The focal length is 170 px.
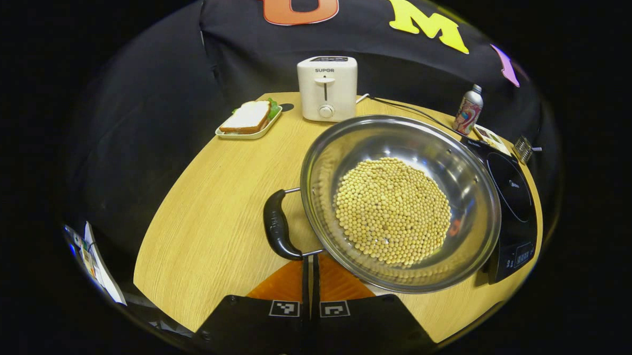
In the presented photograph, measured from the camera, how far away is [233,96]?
0.566 meters

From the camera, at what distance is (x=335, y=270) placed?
10.9 cm

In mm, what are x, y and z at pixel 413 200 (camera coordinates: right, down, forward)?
(141, 36, 213)

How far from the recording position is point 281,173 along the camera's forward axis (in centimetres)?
26.5

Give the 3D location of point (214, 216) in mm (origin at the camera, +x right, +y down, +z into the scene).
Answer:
(-148, 64, 211)

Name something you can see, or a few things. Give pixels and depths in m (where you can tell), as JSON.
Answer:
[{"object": "black induction cooktop", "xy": [510, 188]}, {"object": "tray", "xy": [248, 136], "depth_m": 0.318}, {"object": "wooden table", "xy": [210, 225], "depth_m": 0.201}, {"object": "white toaster", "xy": [327, 87], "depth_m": 0.280}, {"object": "wide steel pot", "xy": [402, 146], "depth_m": 0.251}, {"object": "bottle", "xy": [469, 109]}]

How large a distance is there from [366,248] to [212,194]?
24.6cm

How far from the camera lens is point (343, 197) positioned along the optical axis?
0.220 meters

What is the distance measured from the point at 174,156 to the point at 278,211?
1.968 feet

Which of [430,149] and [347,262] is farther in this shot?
[430,149]

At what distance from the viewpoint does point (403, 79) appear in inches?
17.61

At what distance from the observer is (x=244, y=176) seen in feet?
0.865

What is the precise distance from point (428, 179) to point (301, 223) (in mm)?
211

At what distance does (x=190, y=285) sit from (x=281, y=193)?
0.646 feet

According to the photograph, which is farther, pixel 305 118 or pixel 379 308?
pixel 305 118

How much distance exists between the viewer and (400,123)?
234mm

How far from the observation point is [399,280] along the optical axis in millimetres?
120

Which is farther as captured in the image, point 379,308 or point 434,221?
point 434,221
